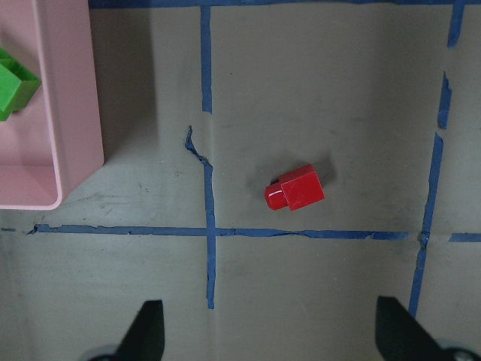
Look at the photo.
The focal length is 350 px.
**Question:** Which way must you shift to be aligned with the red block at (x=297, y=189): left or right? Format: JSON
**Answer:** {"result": "right"}

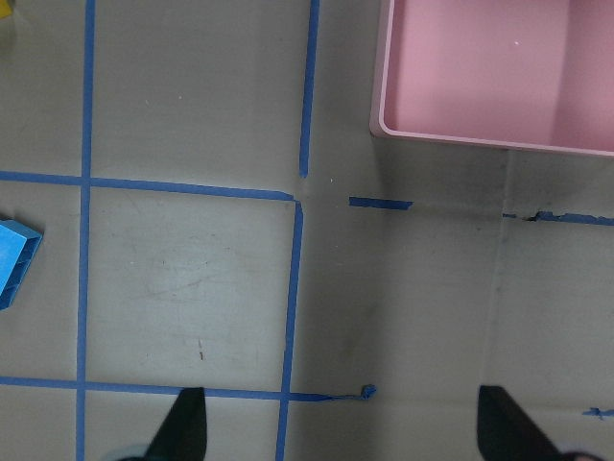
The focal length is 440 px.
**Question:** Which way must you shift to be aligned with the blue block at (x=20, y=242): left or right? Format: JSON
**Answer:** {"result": "left"}

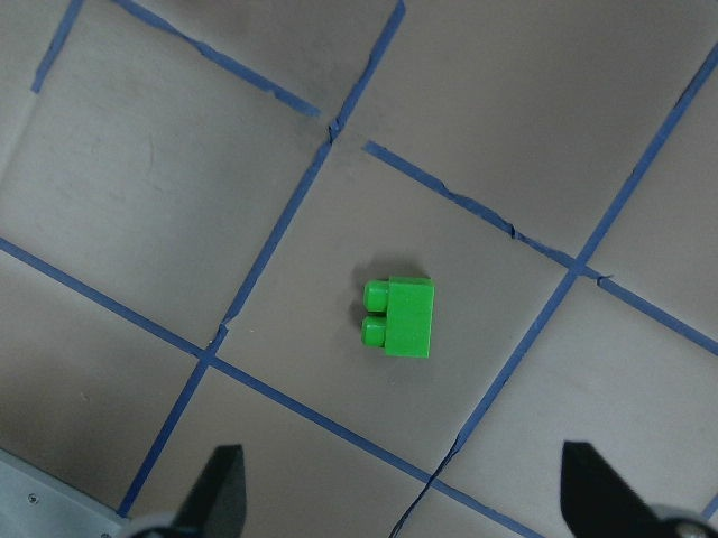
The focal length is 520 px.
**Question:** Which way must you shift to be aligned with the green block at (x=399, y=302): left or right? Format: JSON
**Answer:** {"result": "right"}

